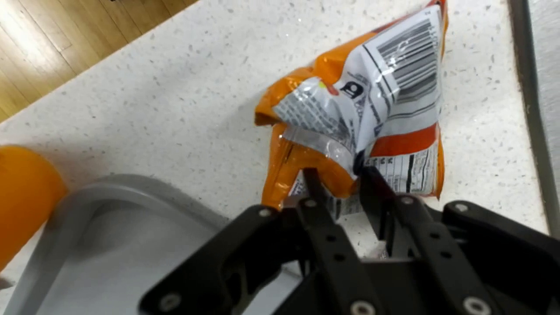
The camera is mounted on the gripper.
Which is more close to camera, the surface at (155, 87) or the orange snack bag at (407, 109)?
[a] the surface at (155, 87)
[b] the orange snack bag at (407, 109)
[b]
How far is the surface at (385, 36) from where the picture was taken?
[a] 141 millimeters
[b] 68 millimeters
[a]
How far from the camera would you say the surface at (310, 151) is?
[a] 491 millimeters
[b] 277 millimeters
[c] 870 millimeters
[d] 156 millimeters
[d]
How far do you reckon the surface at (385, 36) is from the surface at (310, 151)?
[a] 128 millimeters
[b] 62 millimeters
[b]
